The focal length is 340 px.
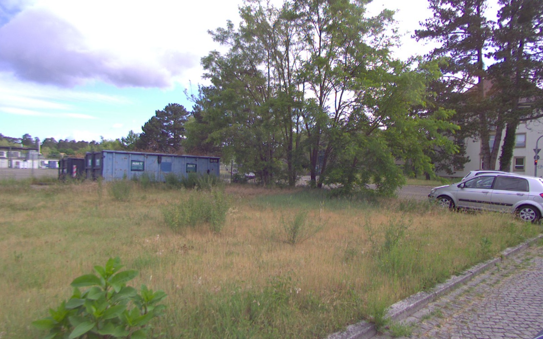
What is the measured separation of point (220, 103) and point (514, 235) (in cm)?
1202

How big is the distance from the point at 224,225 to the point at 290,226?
1.51m

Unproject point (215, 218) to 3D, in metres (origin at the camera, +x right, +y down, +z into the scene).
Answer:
(-1.21, 1.01, 7.27)

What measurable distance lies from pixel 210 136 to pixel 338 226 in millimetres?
8344

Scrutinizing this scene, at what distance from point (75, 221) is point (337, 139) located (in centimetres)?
892

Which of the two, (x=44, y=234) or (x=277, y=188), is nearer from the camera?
(x=44, y=234)

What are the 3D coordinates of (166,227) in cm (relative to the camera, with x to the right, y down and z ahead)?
(-229, 123, 736)

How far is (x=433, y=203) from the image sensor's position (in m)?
11.3

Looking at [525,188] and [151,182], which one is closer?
[525,188]

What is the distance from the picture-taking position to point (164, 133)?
260 feet

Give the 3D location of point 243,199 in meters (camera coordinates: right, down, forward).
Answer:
(-0.99, 1.04, 12.07)

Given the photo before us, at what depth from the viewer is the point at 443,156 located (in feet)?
170

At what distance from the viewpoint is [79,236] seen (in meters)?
6.66

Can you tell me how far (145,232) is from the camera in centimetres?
711

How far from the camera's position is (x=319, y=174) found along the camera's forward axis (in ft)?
49.4

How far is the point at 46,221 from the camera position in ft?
25.5

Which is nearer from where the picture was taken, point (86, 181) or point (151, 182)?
point (86, 181)

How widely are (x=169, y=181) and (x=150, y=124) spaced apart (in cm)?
6818

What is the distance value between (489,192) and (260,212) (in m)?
7.75

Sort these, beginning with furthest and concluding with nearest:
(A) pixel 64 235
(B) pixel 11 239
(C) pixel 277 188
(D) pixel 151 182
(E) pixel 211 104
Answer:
(E) pixel 211 104 > (D) pixel 151 182 > (C) pixel 277 188 > (A) pixel 64 235 > (B) pixel 11 239

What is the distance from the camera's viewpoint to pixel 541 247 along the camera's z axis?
7336 millimetres

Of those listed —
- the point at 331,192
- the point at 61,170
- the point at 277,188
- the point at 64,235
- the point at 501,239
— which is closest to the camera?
the point at 64,235

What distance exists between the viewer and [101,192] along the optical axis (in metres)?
13.1
